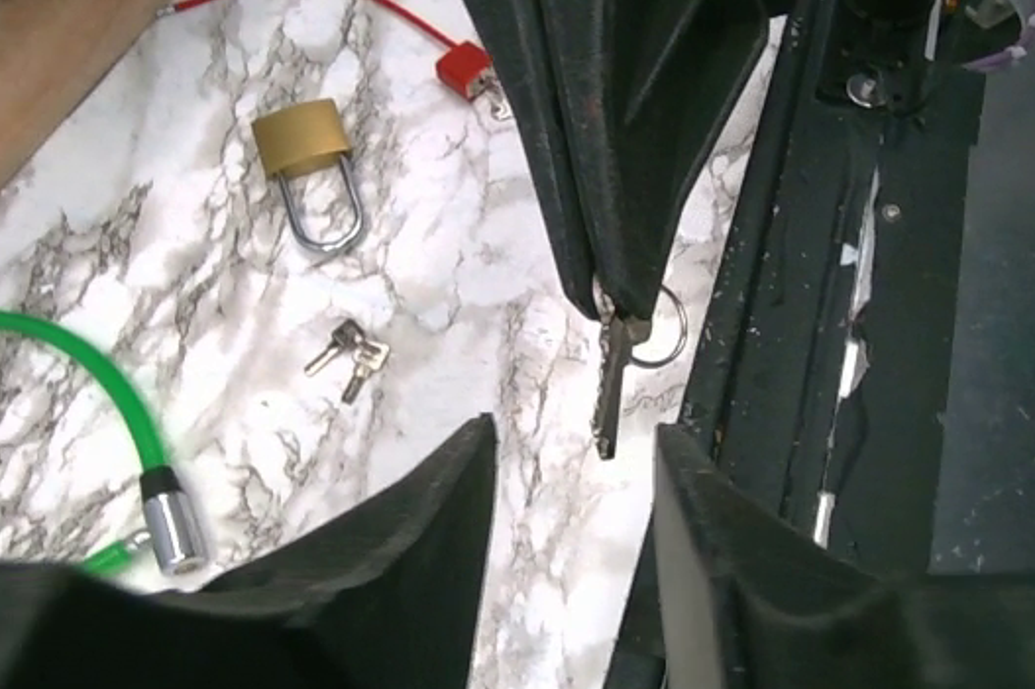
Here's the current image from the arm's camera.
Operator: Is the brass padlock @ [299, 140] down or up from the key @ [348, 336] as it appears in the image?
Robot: up
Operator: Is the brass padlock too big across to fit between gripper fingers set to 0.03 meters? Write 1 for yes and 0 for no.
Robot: 1
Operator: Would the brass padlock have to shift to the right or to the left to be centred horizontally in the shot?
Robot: right
